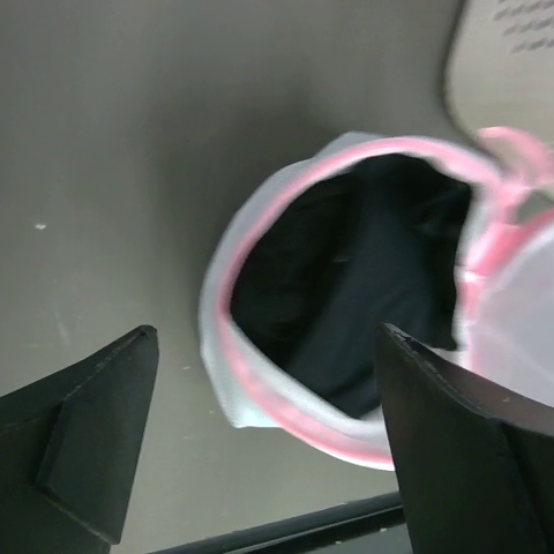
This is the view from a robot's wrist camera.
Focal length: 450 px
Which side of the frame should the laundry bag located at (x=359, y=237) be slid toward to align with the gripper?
left
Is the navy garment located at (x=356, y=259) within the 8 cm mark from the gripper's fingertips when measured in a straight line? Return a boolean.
true
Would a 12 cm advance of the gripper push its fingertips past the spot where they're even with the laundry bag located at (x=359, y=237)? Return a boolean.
true
